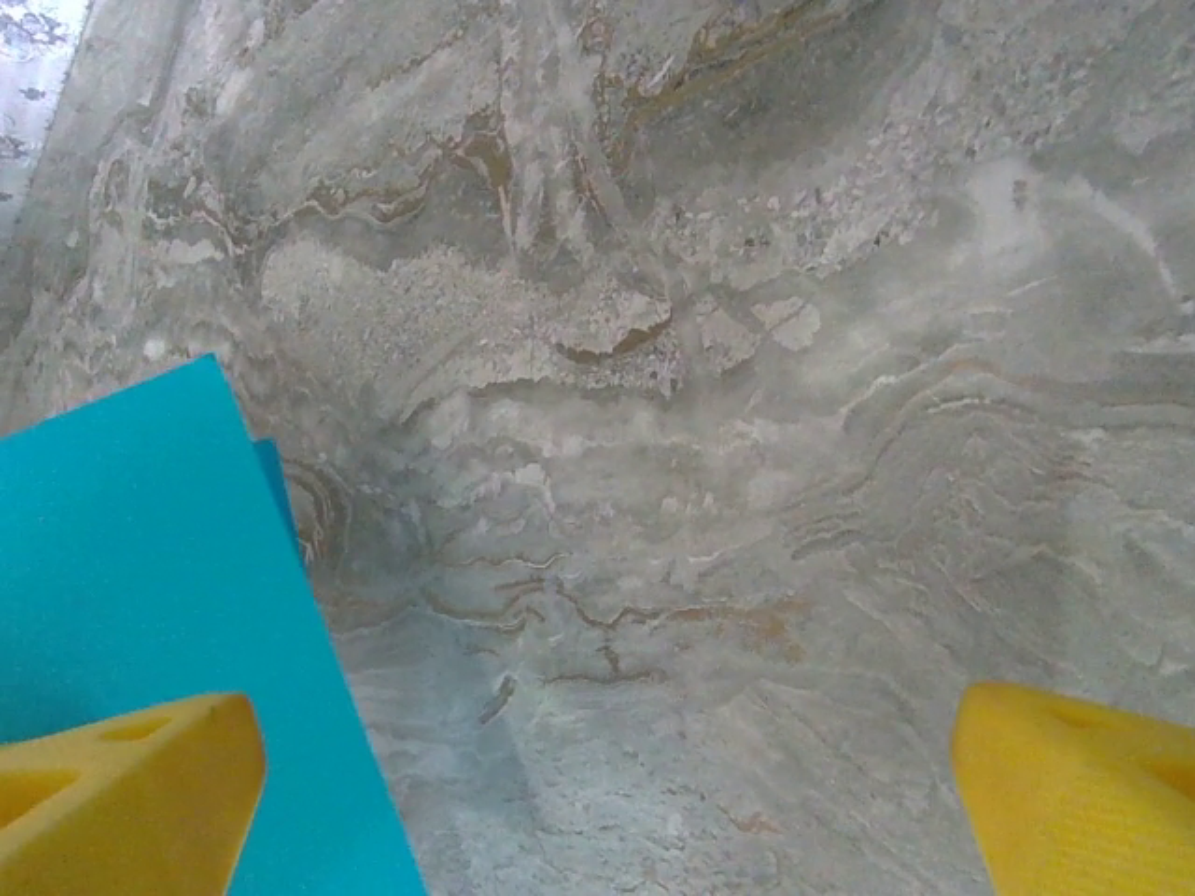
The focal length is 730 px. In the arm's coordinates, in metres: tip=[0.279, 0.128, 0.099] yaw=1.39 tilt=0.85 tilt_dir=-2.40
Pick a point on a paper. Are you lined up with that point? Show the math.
Paper: at (150, 560)
Where the gripper would land if lowered straight down: (870, 618)
Offset right in the image ~ -0.150 m
Offset up in the image ~ 0.012 m
Image right, in the arm's axes = (cos(yaw), sin(yaw)) = (cos(1.39), sin(1.39)) = (0.180, 0.984)
Image up, in the arm's axes = (-sin(yaw), cos(yaw)) = (-0.984, 0.180)
Move = offset right * image right + offset up * image up = -0.150 * (0.180, 0.984) + 0.012 * (-0.984, 0.180) = (-0.039, -0.145) m
Goal = tip + move = (0.279, 0.128) + (-0.039, -0.145) = (0.240, -0.017) m
Length of the move = sqrt((-0.039)**2 + (-0.145)**2) = 0.150 m
Lined up (within 0.02 m)? 0.150 >= 0.02, so no
